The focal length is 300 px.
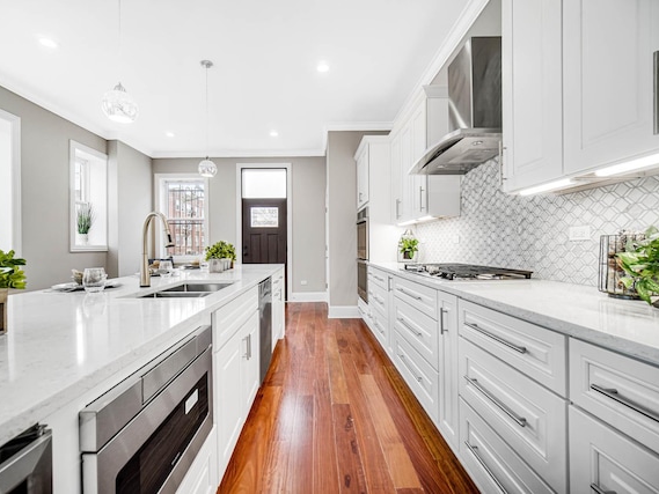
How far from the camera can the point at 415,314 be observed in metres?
2.08

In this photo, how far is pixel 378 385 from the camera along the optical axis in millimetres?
2382

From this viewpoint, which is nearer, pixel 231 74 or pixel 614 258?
pixel 614 258

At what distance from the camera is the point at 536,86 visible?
1.39m

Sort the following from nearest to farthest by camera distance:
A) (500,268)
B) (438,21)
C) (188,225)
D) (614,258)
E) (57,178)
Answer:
1. (614,258)
2. (500,268)
3. (438,21)
4. (57,178)
5. (188,225)

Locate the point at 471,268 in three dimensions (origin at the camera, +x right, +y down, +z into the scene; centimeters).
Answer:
(104, 16, 223)

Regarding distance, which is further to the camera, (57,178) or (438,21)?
(57,178)

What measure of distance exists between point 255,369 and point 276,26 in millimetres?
2863

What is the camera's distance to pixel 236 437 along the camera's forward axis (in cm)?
154

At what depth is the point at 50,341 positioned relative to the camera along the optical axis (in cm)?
68

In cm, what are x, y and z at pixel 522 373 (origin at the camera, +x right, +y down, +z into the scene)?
(65, 43, 103)

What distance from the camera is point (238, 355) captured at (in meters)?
1.56

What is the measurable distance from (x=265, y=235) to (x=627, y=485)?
5851 mm

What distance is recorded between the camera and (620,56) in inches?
39.4

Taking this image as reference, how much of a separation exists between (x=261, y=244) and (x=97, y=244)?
2782 mm

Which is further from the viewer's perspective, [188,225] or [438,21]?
[188,225]

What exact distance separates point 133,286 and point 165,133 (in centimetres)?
443

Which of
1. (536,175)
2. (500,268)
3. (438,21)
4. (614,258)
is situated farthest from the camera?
(438,21)

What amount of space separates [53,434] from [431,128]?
2866 mm

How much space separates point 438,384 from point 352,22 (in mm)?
2897

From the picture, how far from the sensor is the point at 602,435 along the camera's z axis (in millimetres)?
759

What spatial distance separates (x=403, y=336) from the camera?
7.74 feet

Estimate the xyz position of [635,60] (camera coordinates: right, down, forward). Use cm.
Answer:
(94, -58, 95)
